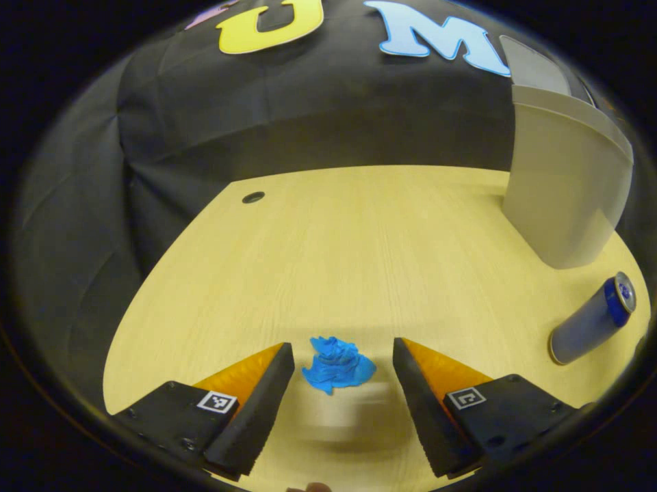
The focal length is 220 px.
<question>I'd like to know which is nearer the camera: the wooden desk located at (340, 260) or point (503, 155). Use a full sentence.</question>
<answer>Looking at the wooden desk located at (340, 260) and point (503, 155), the camera sits closer to the wooden desk located at (340, 260).</answer>
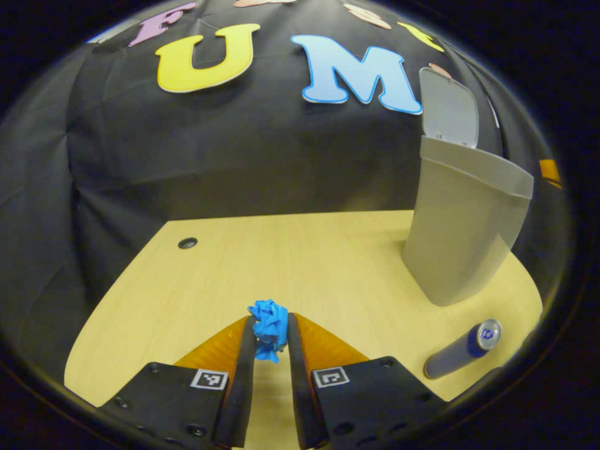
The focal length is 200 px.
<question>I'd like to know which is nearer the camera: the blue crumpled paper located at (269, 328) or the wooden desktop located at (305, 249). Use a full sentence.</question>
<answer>Looking at the blue crumpled paper located at (269, 328) and the wooden desktop located at (305, 249), the camera sits closer to the blue crumpled paper.</answer>
